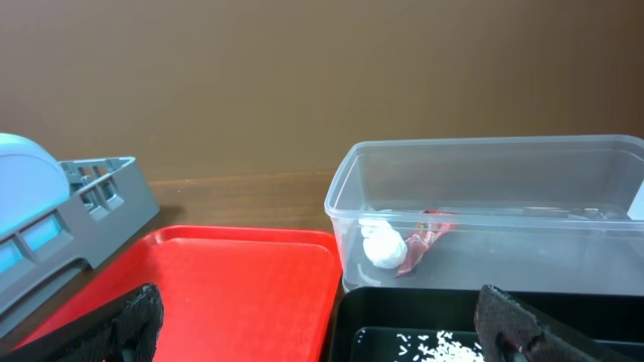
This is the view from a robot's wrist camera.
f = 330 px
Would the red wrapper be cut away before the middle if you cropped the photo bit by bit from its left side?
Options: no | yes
no

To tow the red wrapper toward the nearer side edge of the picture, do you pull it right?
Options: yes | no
yes

